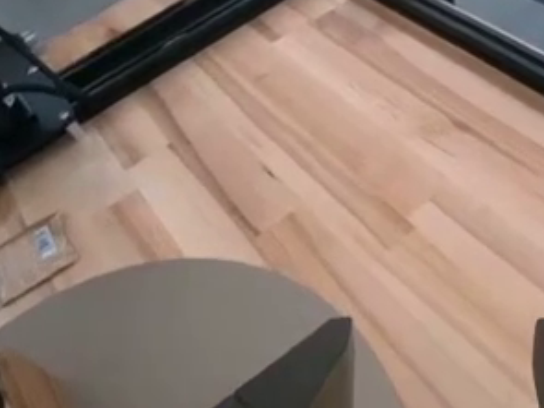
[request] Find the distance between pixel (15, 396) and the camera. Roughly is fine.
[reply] 37 centimetres
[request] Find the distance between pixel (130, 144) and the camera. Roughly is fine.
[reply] 59 centimetres
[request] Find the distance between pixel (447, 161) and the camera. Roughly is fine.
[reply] 44 centimetres
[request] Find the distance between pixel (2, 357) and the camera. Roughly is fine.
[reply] 40 centimetres
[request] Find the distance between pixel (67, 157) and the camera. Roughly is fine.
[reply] 61 centimetres
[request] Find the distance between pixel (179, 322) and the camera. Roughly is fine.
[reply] 43 centimetres
